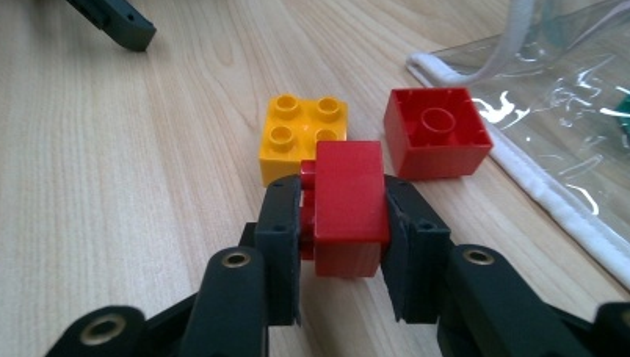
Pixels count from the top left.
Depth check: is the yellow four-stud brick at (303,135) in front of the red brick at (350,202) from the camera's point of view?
No
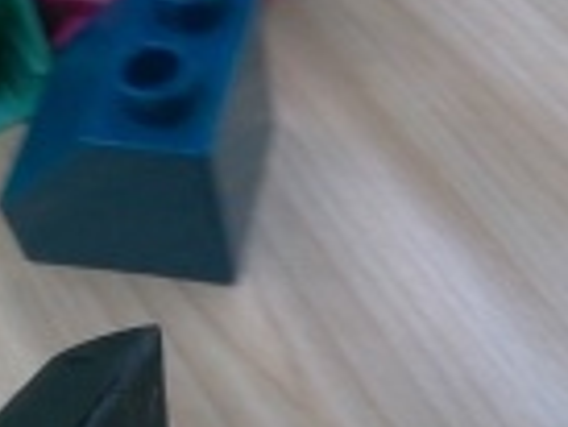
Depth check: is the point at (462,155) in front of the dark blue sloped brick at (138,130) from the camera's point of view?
No
